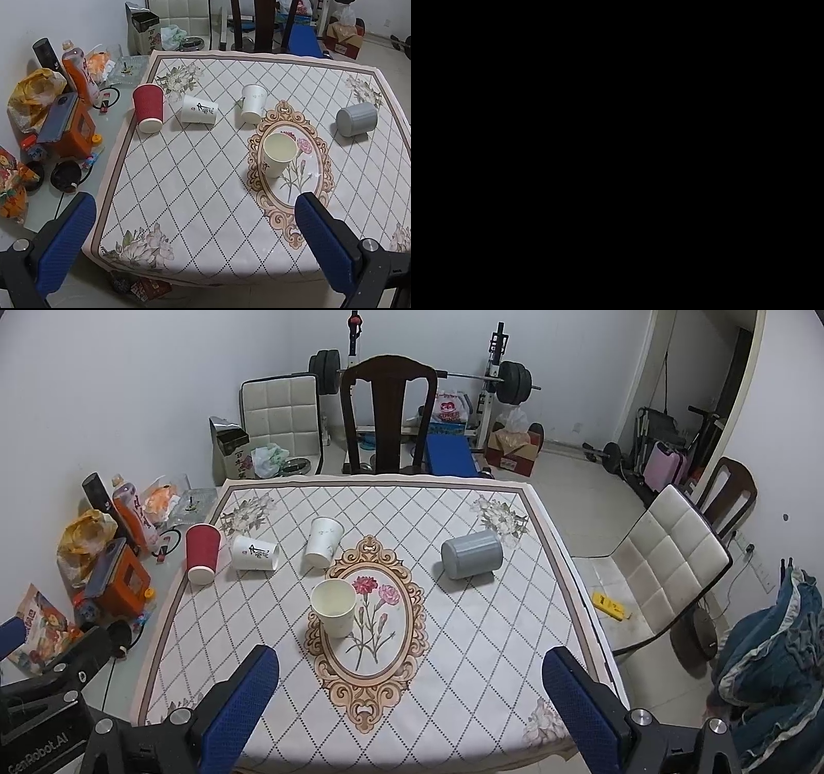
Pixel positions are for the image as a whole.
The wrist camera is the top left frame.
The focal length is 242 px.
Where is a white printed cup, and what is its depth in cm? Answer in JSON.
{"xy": [199, 110], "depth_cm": 58.3}
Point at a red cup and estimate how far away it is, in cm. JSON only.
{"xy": [148, 108], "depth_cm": 58.8}
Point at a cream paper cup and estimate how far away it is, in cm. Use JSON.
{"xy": [279, 154], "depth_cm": 45.3}
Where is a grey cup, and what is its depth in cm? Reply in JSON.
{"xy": [356, 119], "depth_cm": 50.8}
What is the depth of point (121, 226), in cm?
45.6
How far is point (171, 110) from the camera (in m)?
0.661
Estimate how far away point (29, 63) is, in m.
0.550
